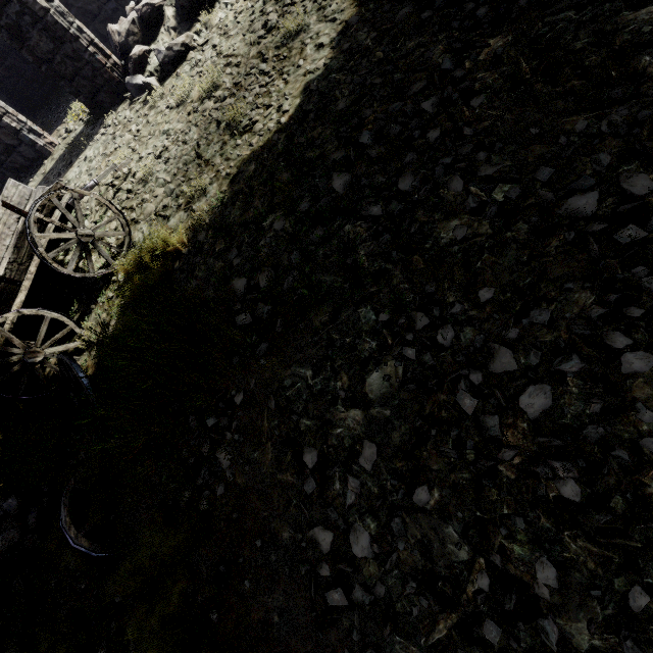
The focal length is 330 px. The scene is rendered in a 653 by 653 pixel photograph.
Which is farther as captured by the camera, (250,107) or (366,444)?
(250,107)

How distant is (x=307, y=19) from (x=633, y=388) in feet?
20.5

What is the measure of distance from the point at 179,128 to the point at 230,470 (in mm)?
5744

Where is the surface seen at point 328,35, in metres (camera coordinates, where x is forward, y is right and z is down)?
(4.57, 0.02, -4.07)

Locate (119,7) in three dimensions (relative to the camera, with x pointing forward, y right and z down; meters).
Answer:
(8.46, -5.35, -8.26)

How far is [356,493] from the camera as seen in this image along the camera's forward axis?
7.73 feet

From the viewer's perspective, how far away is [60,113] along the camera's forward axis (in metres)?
9.03

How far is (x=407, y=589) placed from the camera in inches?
79.0

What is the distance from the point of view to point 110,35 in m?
7.66

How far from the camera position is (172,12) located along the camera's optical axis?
6.71 meters

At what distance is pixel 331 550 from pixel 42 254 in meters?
4.91

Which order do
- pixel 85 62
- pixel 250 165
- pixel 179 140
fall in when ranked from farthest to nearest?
pixel 85 62
pixel 179 140
pixel 250 165

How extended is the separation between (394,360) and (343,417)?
0.61 m

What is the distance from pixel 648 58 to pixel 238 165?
13.6ft

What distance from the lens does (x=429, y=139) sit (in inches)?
122

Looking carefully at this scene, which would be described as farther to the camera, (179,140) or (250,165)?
(179,140)

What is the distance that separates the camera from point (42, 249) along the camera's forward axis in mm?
4254

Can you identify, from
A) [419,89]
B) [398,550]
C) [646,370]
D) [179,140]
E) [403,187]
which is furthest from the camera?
[179,140]

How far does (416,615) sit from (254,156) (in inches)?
193

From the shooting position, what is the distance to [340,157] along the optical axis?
3.56m

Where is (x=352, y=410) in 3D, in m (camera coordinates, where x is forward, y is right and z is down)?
(2.58, 0.21, 0.67)

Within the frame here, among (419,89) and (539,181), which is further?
(419,89)

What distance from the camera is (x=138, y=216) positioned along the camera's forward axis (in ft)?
17.3
